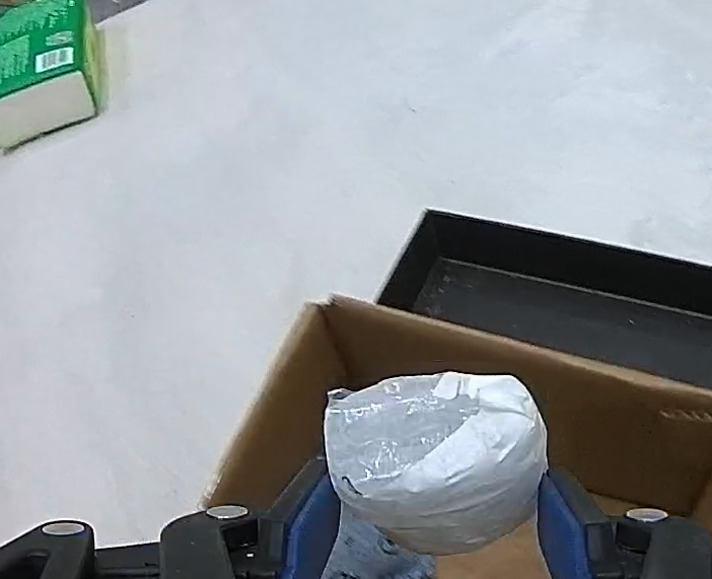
Q: Find any box. Give the pixel, then the depth in centimeters.
A: <622, 420>, 24 cm
Q: Give the pixel coordinates of the green tissue pack.
A: <44, 66>
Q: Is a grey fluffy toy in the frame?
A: No.
